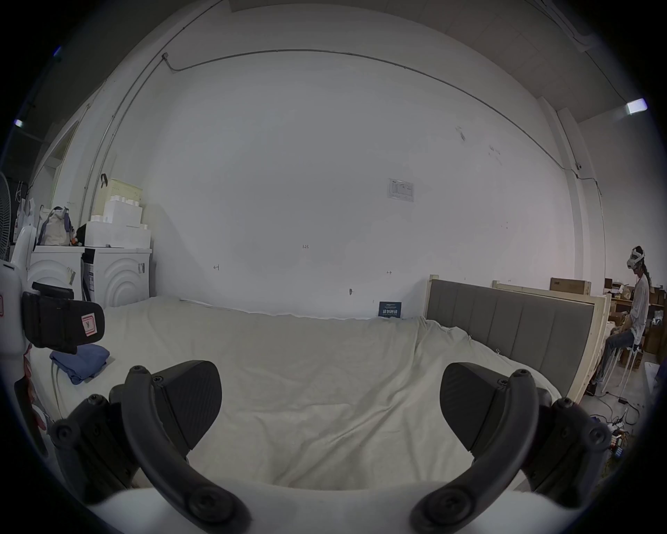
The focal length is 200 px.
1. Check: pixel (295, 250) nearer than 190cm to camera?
Yes
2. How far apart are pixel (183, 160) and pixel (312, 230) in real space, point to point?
About 132cm, straight-line.
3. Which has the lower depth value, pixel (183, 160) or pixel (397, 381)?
Pixel (397, 381), I think.
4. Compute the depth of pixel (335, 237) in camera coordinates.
135cm.
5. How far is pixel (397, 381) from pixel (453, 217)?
It's about 146cm.
